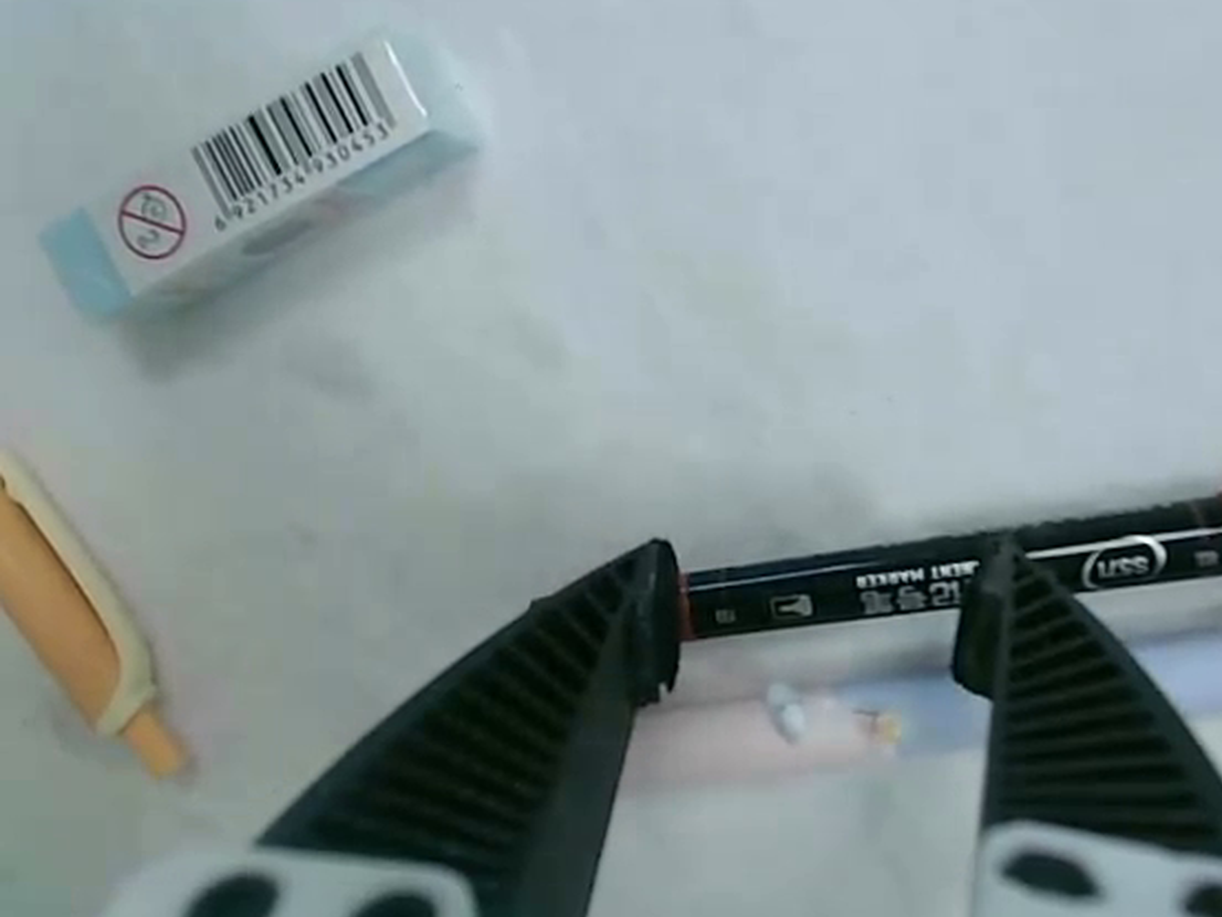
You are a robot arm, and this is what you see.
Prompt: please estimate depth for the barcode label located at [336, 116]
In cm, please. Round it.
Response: 13cm

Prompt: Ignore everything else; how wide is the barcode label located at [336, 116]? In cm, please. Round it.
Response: 1cm

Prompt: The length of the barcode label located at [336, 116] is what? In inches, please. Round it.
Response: 1in

